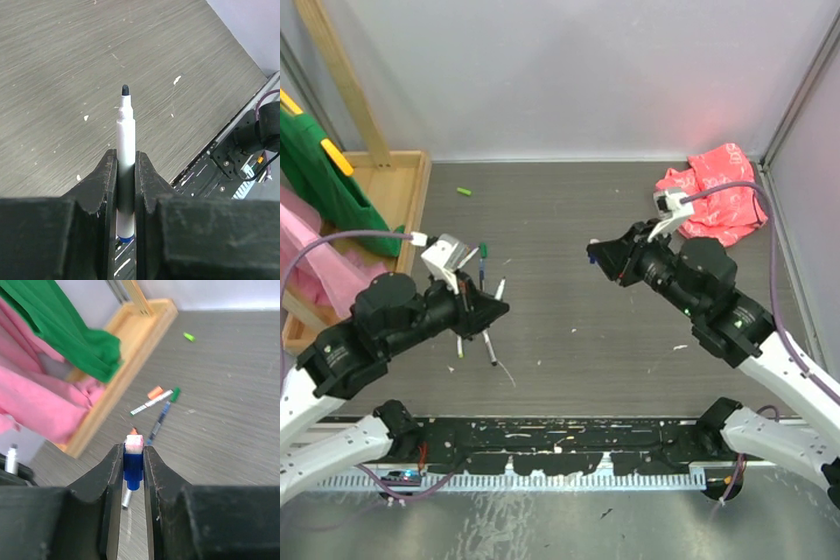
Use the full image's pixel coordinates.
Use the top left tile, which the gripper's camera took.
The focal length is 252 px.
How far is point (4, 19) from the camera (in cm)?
44.6
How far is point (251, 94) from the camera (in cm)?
65.5
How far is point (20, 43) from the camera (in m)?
0.443
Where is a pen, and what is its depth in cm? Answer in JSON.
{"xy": [125, 132], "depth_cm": 11.7}
